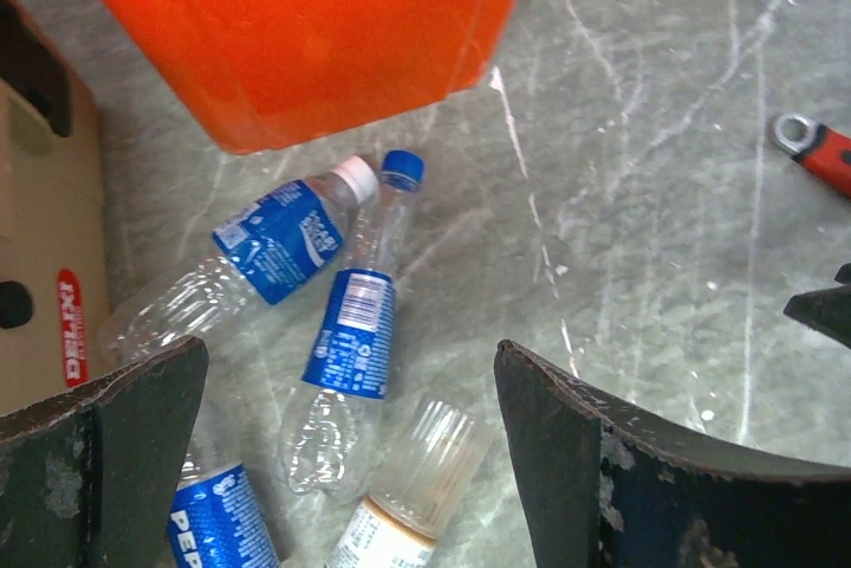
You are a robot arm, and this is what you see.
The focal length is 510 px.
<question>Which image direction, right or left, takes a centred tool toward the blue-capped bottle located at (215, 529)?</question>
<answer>left</answer>
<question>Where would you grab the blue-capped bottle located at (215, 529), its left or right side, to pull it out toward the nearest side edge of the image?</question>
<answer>left</answer>
